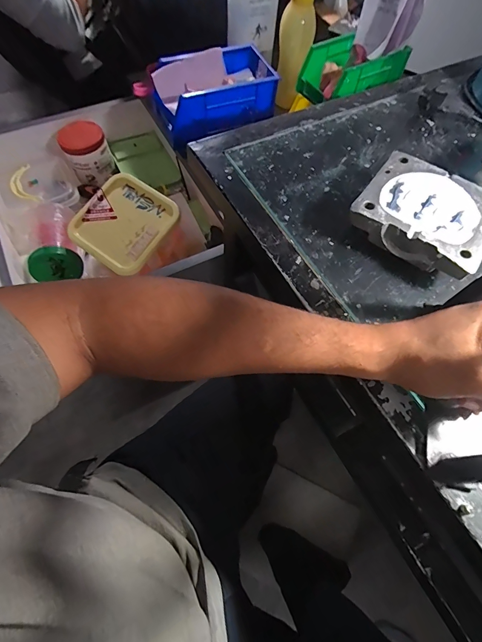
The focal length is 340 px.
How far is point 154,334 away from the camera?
244 mm

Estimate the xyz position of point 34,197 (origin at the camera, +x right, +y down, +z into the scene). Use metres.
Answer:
(-0.472, -0.284, 0.781)

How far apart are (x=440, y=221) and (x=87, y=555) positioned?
1.400 feet

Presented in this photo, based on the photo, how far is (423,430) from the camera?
0.281m

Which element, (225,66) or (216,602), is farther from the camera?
(225,66)

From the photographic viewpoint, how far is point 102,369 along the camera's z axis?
0.261m

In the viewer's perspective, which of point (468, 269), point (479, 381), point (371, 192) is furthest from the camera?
point (371, 192)

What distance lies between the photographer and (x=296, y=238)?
1.209 feet

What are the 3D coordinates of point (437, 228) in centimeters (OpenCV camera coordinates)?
(19.0, -8.9, 32.9)

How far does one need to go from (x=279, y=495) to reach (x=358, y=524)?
23.5 centimetres

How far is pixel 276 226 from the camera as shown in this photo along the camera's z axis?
0.374 metres

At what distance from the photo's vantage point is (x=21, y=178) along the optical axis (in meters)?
0.780

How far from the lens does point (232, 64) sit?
664 millimetres

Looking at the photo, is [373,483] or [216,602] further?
[373,483]

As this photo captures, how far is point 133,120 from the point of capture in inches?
32.28

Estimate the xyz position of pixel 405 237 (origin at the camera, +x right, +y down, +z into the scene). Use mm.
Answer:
(158, -81, 329)

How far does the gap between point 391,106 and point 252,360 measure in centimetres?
45.3

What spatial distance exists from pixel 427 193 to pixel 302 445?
0.794 meters

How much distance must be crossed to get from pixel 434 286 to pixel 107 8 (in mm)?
933

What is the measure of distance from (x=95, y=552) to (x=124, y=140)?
3.021ft

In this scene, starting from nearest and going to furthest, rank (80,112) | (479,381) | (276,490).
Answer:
(479,381)
(80,112)
(276,490)

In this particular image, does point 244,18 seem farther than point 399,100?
Yes

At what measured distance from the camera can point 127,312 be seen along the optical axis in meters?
0.240
